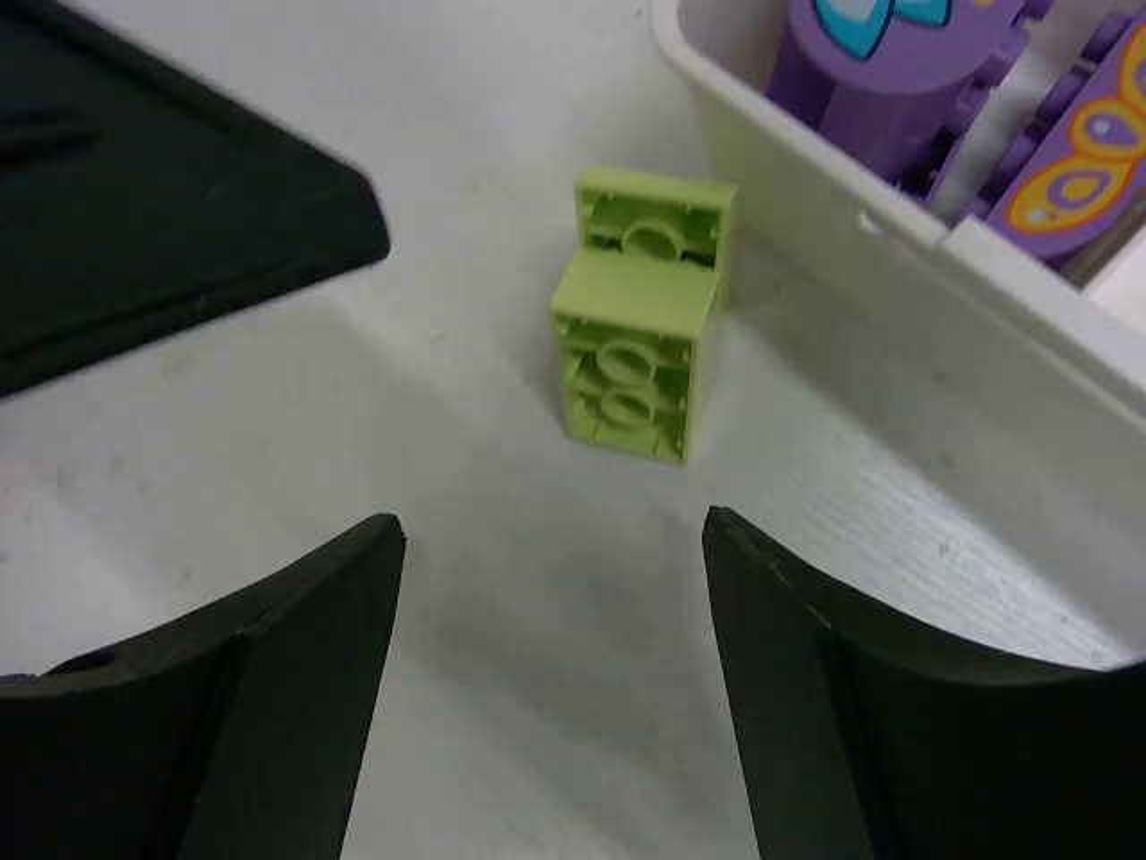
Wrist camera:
Does the yellow-green lego at (638, 300) surpass 1.5 centimeters in width? (Y/N)
Y

How far is the yellow-green lego at (638, 300) from where the picture was taken? Answer in a sentence.
The depth of the yellow-green lego at (638, 300) is 14.1 centimeters.

